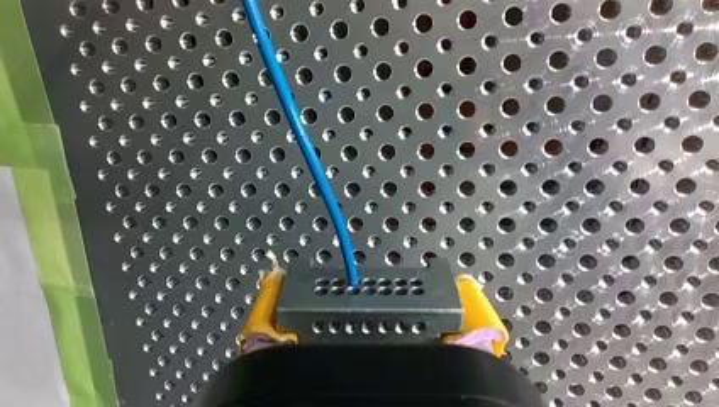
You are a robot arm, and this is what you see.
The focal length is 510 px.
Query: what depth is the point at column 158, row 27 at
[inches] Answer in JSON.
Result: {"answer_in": 10.4}
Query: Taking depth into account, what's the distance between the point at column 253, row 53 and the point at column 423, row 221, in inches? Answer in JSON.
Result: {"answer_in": 4.9}
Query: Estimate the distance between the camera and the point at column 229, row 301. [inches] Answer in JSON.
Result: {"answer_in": 12.5}
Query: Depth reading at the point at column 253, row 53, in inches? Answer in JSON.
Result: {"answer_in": 10.2}
